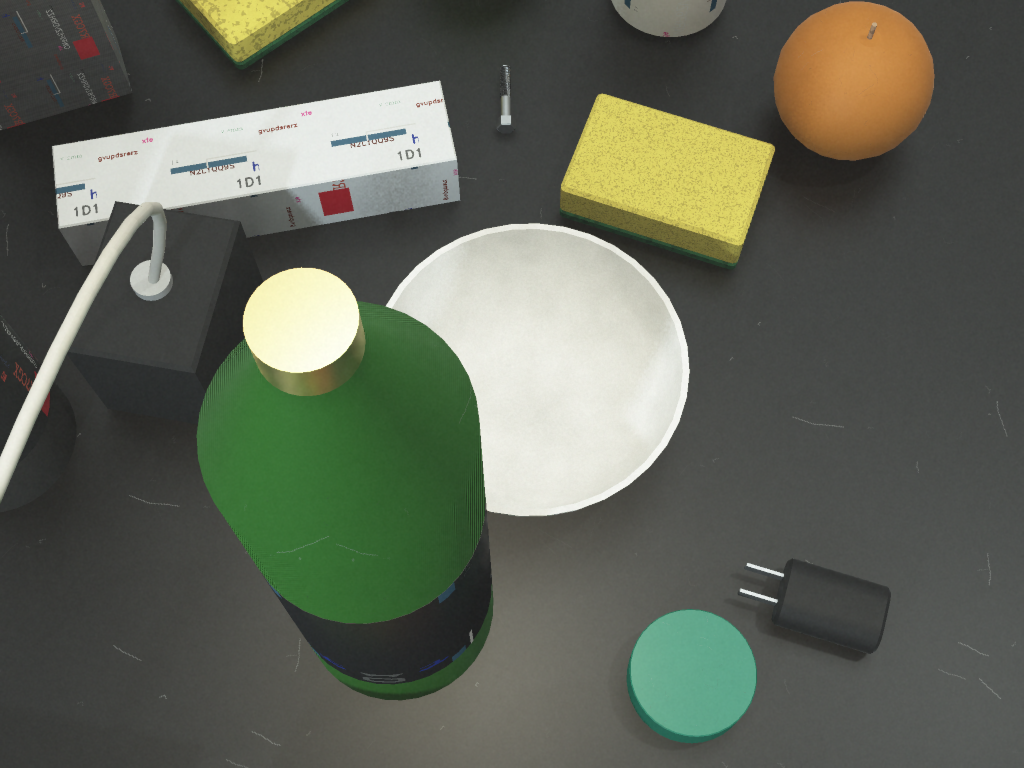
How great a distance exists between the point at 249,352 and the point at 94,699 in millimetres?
303

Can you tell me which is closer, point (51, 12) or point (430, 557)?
point (430, 557)

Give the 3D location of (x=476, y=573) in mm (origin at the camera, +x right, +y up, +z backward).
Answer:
(-13, -71, -518)

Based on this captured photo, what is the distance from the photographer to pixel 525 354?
687mm

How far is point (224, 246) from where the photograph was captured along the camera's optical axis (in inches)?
24.89

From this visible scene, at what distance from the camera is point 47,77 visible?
71.8 centimetres

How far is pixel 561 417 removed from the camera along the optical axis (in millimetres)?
673

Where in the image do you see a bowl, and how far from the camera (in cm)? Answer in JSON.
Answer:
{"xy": [555, 360], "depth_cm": 68.5}

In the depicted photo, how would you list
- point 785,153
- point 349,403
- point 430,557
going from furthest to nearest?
1. point 785,153
2. point 430,557
3. point 349,403

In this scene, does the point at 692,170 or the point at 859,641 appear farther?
the point at 692,170

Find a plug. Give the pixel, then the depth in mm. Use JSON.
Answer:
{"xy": [827, 604], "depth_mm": 619}

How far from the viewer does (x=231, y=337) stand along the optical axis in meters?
0.657

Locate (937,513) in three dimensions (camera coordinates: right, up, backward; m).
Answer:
(0.204, -0.062, -0.658)

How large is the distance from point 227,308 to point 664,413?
0.689ft

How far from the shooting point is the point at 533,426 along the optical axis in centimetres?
67.2

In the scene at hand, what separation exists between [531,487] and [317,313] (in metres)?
0.310

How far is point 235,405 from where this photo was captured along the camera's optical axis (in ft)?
1.291

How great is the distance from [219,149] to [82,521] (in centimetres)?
19.6

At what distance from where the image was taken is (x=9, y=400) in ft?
1.946
